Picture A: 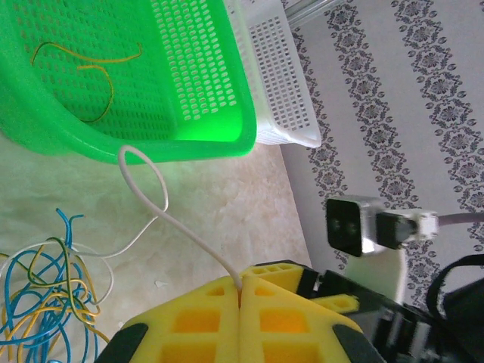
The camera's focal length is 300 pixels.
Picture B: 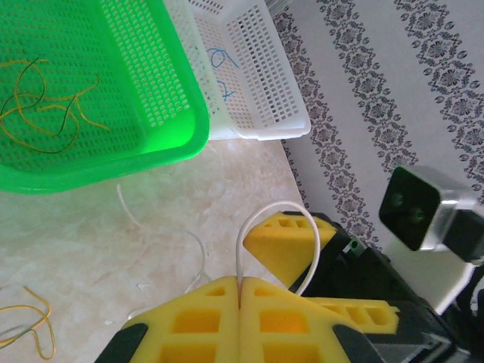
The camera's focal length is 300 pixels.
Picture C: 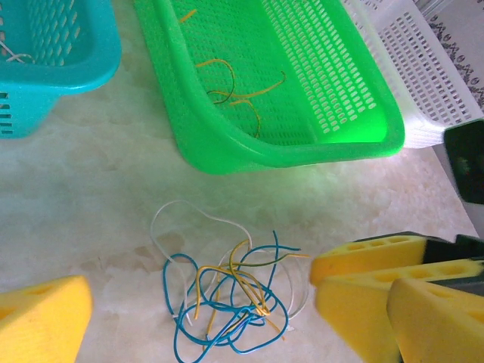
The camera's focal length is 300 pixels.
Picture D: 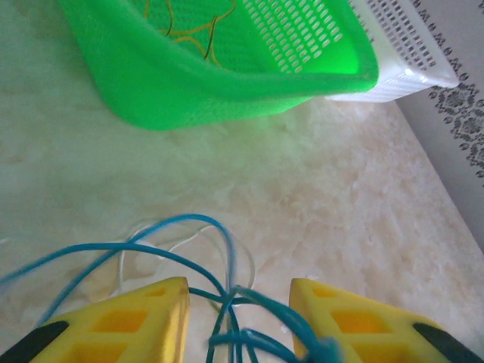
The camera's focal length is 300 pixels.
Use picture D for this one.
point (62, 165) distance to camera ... 16.9 centimeters.
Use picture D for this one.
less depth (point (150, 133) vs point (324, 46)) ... Point (150, 133).
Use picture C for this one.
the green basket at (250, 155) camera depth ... 18.5 centimeters.
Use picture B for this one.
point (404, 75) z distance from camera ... 59.4 centimeters.
